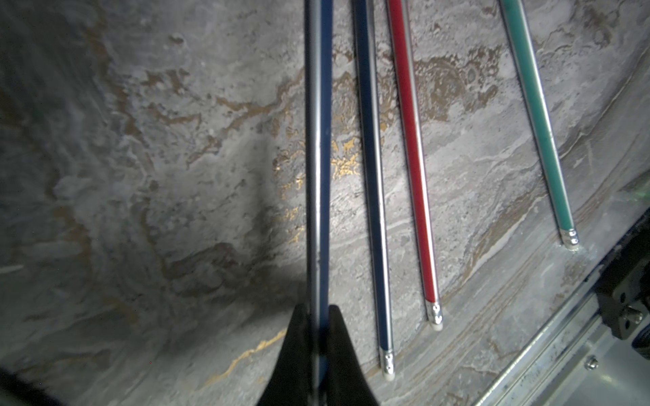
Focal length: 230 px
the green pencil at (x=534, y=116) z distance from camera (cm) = 12.1
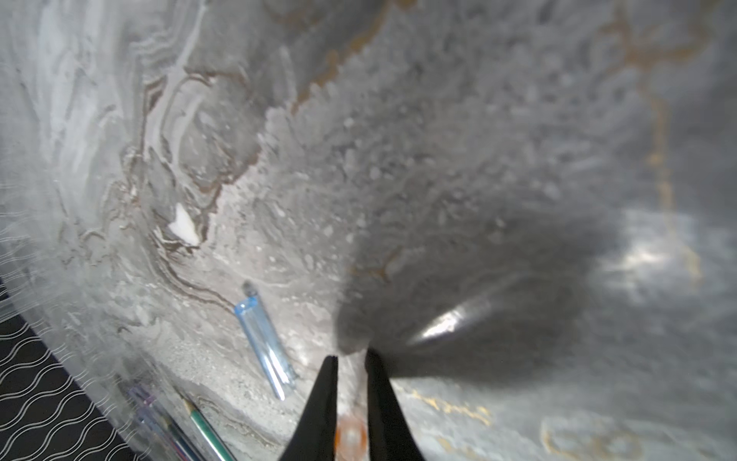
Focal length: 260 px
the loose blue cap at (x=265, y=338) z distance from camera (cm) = 11.7
